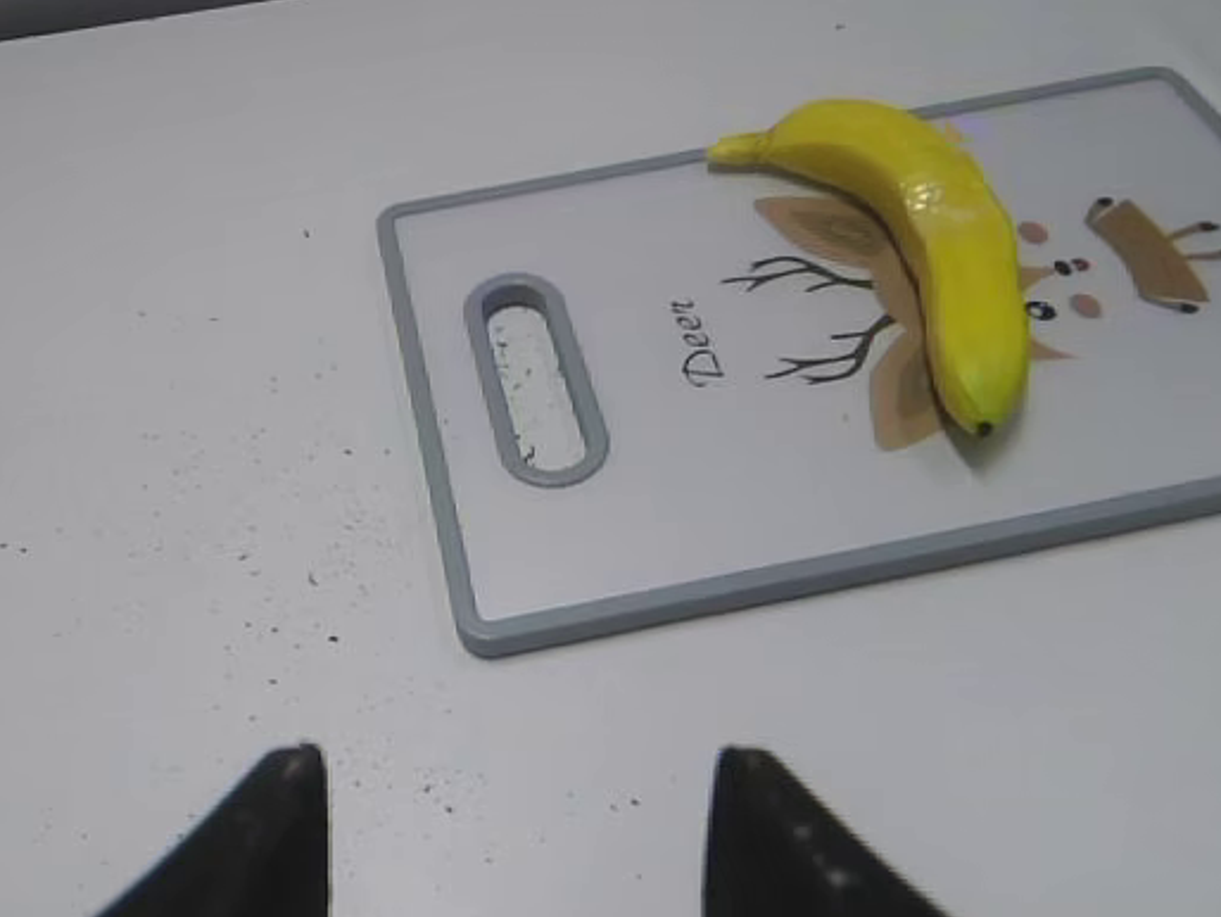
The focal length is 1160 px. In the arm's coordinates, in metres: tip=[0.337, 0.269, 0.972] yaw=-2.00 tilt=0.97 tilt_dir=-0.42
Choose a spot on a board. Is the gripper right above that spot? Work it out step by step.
Board: at (775, 526)
Spot straight below the gripper: below the picture
Gap right in the picture ~ 0.085 m
Gap up in the picture ~ 0.179 m
Picture right, in the arm's axes = (cos(yaw), sin(yaw)) = (cos(-2.00), sin(-2.00)) = (-0.416, -0.909)
Picture up, in the arm's axes = (-sin(yaw), cos(yaw)) = (0.909, -0.416)
Move = gap right * picture right + gap up * picture up = 0.085 * (-0.416, -0.909) + 0.179 * (0.909, -0.416) = (0.127, -0.152) m
Goal = tip + move = (0.337, 0.269) + (0.127, -0.152) = (0.464, 0.117) m
Length of the move = sqrt(0.127**2 + (-0.152)**2) = 0.198 m
Lined up (within 0.02 m)? 0.198 >= 0.02, so no
